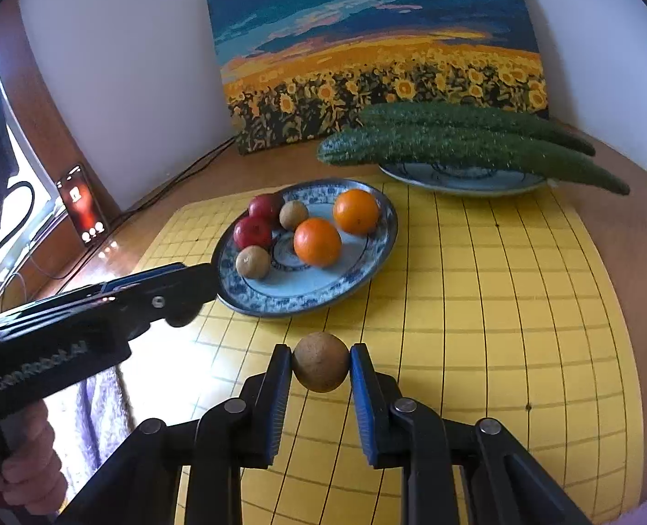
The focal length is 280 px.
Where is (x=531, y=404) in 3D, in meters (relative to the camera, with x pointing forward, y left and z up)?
(0.099, -0.105, -0.069)

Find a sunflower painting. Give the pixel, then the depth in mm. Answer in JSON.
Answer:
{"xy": [380, 77], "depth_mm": 324}

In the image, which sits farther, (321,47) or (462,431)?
(321,47)

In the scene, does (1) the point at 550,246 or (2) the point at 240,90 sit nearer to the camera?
(1) the point at 550,246

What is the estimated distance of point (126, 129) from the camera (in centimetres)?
40.3

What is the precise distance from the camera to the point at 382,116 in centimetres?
28.8

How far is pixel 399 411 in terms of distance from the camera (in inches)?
2.89

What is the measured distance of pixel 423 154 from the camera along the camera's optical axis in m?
0.20

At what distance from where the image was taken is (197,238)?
0.931ft

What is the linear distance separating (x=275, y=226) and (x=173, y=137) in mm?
404

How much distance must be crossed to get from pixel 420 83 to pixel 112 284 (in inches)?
15.84

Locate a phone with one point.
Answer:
(82, 210)

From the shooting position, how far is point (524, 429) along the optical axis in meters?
0.09

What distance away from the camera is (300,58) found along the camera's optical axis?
1.099 feet

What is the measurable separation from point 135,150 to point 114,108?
105mm

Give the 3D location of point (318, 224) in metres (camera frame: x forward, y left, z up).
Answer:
(0.185, 0.003, 0.025)

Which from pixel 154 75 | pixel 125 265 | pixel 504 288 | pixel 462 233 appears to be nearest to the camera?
pixel 504 288

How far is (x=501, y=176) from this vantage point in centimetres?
21.3

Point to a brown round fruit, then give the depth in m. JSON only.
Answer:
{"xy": [320, 361], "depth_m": 0.107}

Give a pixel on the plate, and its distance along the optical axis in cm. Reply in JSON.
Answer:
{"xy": [367, 265], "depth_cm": 18.1}

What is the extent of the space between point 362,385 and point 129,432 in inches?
6.89
